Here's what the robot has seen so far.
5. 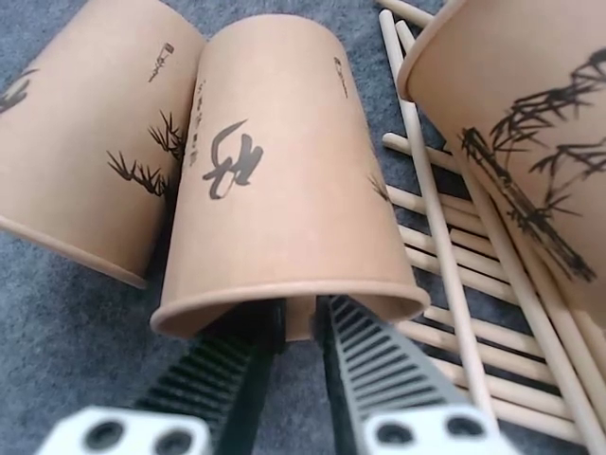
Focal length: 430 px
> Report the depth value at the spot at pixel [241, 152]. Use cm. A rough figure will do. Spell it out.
Ten centimetres.
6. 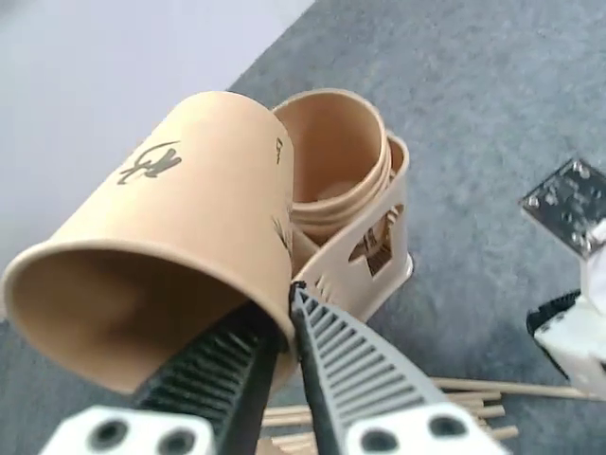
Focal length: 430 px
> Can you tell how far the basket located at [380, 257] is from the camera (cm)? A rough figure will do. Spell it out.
Thirty centimetres.
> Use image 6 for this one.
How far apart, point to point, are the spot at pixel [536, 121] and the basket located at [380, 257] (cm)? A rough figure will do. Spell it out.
Twenty-three centimetres.
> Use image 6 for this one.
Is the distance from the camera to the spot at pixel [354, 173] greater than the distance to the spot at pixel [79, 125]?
No.
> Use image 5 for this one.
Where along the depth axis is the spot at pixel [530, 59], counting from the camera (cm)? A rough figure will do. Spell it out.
Nine centimetres.
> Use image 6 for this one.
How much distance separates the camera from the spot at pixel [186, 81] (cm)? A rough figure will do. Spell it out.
Forty-nine centimetres.
